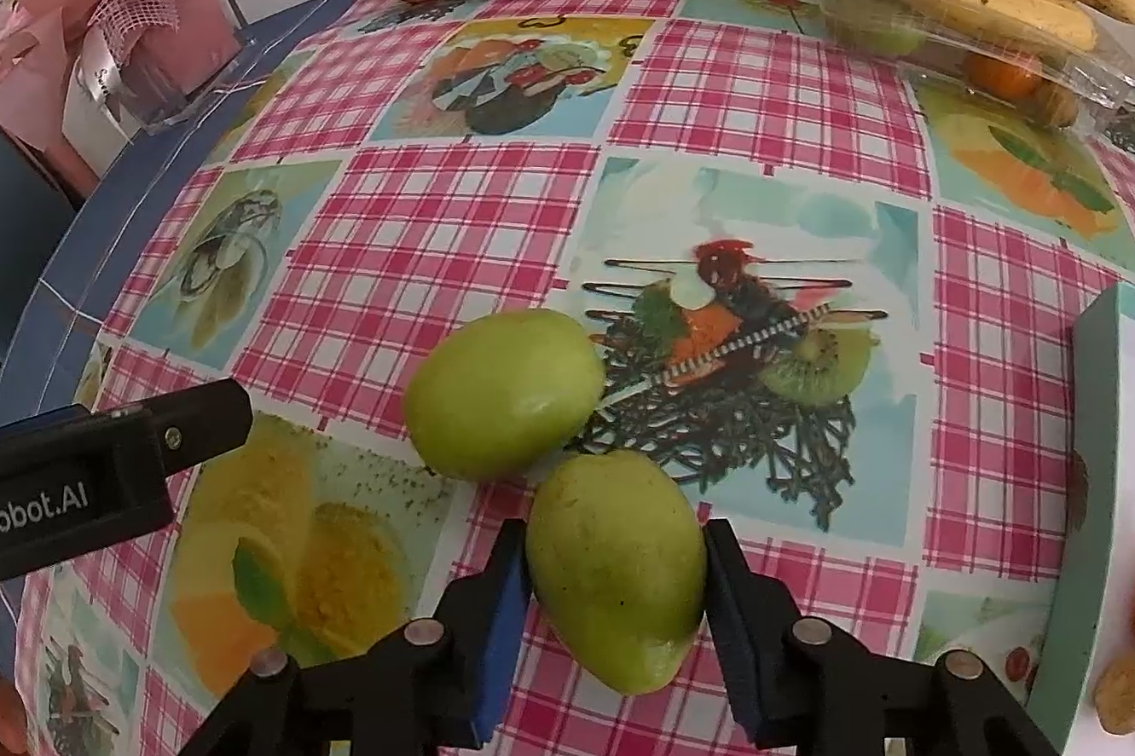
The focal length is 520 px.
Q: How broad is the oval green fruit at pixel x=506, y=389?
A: It's about 0.049 meters across.
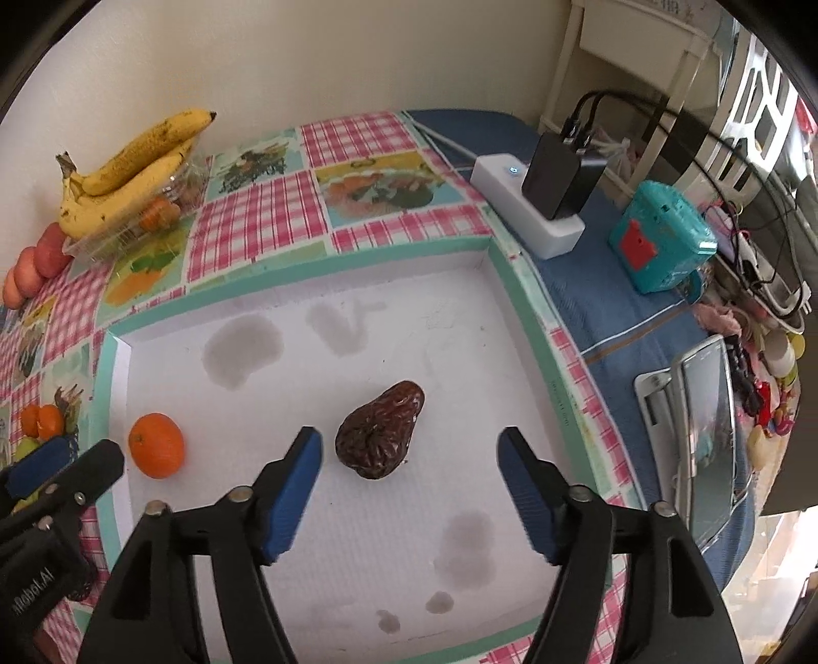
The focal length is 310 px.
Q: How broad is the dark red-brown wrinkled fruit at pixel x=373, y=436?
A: It's about 0.030 meters across.
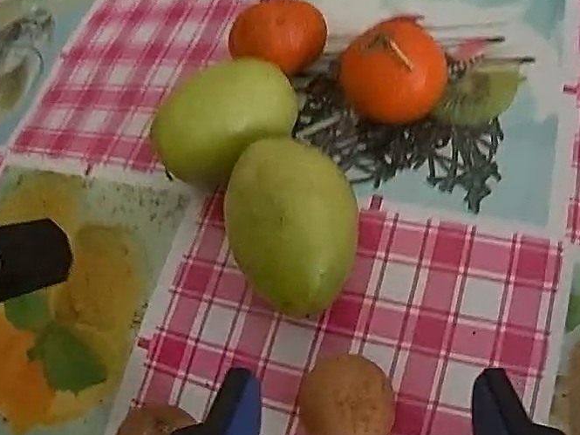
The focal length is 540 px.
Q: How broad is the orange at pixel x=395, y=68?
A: It's about 0.035 meters across.
